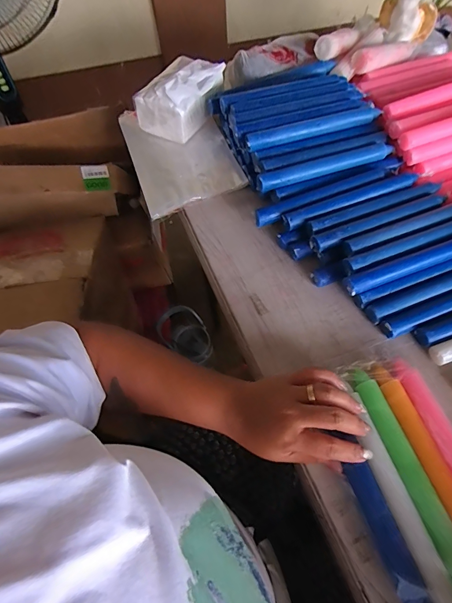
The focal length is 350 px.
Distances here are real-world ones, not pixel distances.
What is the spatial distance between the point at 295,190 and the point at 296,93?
17.3 centimetres

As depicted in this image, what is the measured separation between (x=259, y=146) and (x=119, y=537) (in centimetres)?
45.2

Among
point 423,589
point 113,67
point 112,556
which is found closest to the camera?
point 112,556

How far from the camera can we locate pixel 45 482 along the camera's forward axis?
201 mm

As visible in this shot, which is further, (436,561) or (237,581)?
(436,561)

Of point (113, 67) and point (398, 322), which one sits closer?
point (398, 322)

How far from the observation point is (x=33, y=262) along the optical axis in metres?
0.650

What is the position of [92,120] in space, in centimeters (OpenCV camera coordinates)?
(-31.0, -42.4, 83.4)

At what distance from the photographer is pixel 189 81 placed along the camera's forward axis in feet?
1.734

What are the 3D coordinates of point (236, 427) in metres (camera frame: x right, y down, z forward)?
(0.011, 0.121, 0.333)

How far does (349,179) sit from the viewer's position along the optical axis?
466mm

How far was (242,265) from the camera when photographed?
0.456 metres

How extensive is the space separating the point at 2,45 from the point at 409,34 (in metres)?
0.857

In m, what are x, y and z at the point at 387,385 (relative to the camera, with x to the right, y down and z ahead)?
(0.163, 0.084, 0.336)

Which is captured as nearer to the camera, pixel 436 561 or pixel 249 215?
pixel 436 561

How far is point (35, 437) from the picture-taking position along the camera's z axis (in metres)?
0.220

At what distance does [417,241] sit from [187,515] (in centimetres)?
38.6

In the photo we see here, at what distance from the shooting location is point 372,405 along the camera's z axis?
329 mm

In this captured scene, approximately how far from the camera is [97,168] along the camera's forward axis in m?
0.754

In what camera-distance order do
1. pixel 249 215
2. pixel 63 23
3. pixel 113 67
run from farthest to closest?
pixel 113 67 → pixel 63 23 → pixel 249 215

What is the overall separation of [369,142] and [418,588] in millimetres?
508

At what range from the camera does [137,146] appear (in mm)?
588

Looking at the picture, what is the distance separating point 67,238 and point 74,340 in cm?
40.7
